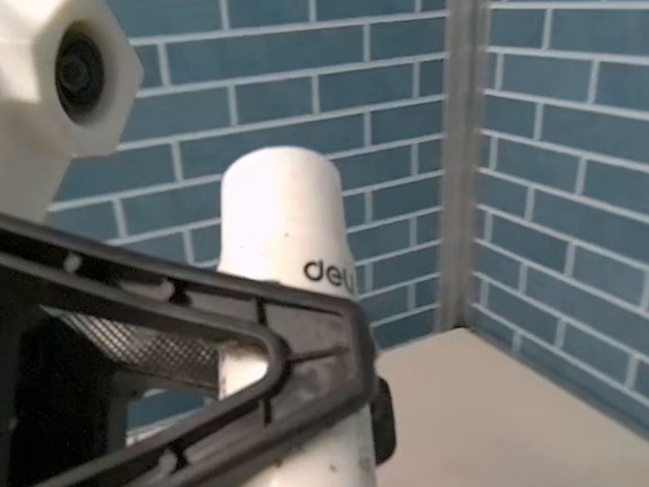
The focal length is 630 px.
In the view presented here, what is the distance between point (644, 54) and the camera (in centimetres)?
57.7

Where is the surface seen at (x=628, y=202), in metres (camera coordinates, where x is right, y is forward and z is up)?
(0.279, 0.608, 0.030)

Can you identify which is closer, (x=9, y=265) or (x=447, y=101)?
(x=9, y=265)

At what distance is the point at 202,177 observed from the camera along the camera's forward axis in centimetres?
64.6

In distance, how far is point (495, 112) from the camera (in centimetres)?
74.5

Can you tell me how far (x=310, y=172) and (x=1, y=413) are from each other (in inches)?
2.56

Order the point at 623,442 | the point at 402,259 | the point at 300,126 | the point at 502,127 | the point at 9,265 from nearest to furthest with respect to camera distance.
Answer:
the point at 9,265 → the point at 623,442 → the point at 300,126 → the point at 502,127 → the point at 402,259

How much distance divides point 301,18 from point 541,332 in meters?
0.41

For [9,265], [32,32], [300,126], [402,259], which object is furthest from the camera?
[402,259]

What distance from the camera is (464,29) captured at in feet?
2.41

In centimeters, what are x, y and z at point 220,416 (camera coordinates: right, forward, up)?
(-1.5, 8.9, -2.4)

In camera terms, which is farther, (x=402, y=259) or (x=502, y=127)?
(x=402, y=259)

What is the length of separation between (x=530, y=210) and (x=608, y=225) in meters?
0.10

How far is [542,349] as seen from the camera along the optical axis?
73.4cm

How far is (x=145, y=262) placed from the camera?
0.330ft

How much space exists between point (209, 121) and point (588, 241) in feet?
1.29

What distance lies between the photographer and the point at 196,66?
0.62 m

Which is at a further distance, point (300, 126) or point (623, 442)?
point (300, 126)

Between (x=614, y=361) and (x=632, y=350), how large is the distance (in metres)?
0.03

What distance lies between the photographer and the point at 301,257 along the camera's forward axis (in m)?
0.11

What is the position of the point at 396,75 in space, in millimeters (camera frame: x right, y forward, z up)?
(77, 728, 165)

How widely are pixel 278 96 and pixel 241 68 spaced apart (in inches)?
1.83

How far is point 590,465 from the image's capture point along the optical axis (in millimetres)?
544
